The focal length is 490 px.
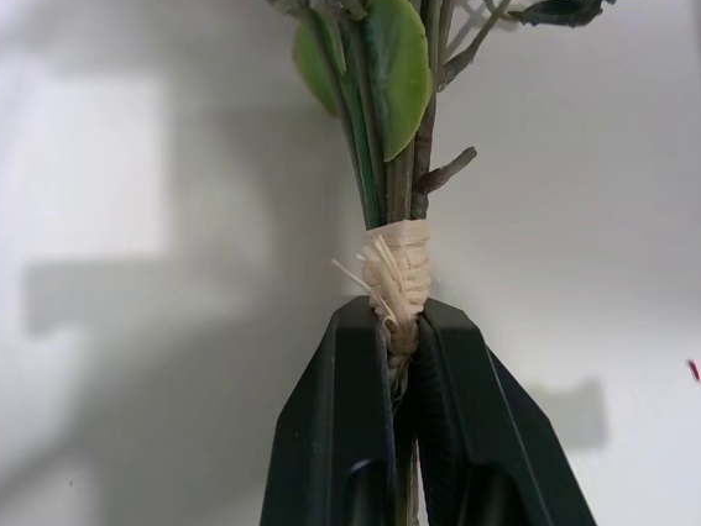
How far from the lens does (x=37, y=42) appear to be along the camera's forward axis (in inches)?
4.85

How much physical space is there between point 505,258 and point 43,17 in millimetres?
131

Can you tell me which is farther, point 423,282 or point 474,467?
point 423,282

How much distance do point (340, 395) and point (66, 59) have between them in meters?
0.113

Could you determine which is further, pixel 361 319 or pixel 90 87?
pixel 90 87

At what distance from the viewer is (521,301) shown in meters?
0.119

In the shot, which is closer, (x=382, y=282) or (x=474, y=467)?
(x=474, y=467)

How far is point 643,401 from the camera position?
11.8 cm

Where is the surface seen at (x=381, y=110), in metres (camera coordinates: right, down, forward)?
(0.006, -0.029, 0.091)

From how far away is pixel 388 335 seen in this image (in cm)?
8.4

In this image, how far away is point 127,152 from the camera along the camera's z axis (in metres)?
0.119

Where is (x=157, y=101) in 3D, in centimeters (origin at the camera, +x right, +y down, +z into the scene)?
(-4.8, -4.0, 12.1)

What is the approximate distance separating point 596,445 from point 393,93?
96 millimetres

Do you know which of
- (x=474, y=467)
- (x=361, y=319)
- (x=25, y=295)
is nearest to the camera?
(x=474, y=467)

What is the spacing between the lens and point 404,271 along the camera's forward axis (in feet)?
0.279

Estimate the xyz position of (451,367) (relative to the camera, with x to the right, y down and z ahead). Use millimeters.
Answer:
(15, 15, 70)

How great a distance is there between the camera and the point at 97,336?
109mm

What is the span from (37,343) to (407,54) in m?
0.099

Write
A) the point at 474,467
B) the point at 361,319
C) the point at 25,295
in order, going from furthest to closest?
the point at 25,295 > the point at 361,319 > the point at 474,467

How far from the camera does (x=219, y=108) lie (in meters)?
0.121

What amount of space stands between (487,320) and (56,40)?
0.421ft

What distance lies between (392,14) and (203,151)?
0.184ft

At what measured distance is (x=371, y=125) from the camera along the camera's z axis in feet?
0.305
